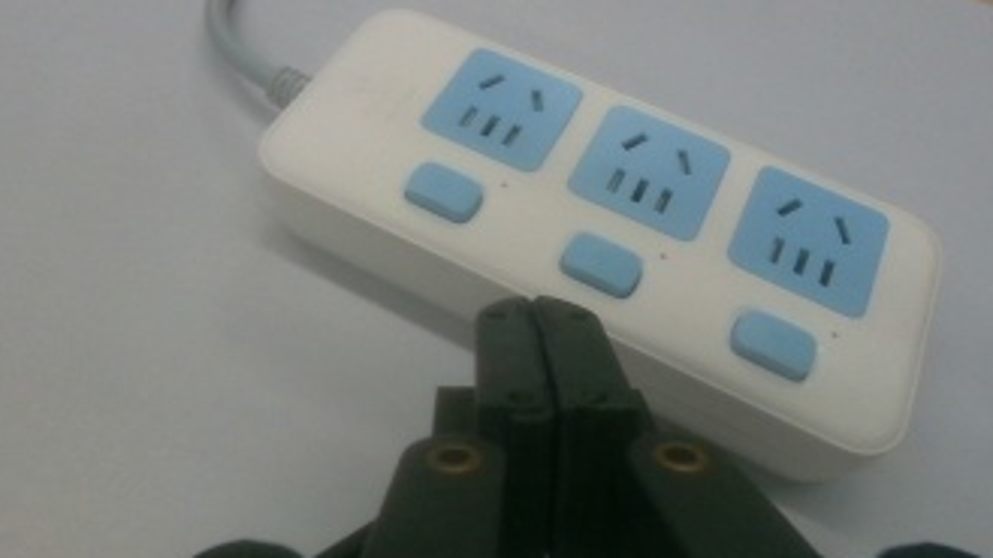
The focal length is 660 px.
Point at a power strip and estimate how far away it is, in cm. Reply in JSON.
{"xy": [493, 179], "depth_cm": 16.2}
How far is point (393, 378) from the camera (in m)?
0.169
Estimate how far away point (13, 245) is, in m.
0.181
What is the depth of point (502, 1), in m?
0.235
